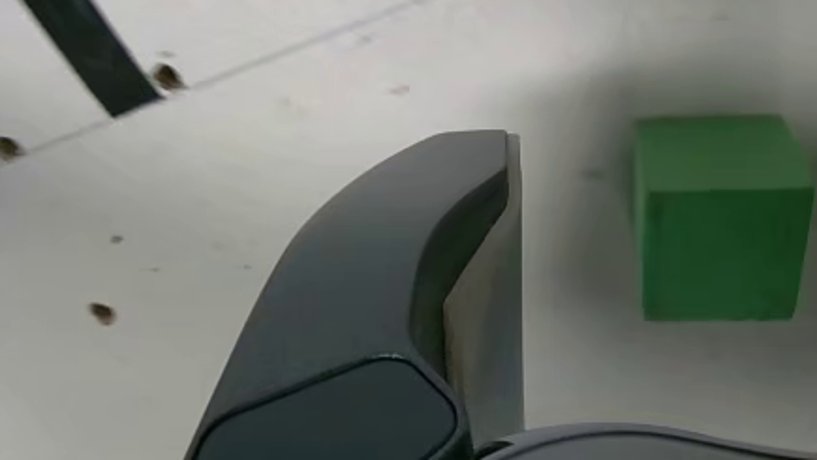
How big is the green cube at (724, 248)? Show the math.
Physical size ≈ 5.5 cm
Edge pixels: (724, 117), (724, 320)
Size in the image = 320 - 117 = 203 px
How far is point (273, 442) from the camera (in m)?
0.070
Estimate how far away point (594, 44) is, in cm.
19.5
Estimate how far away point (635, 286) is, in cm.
23.8
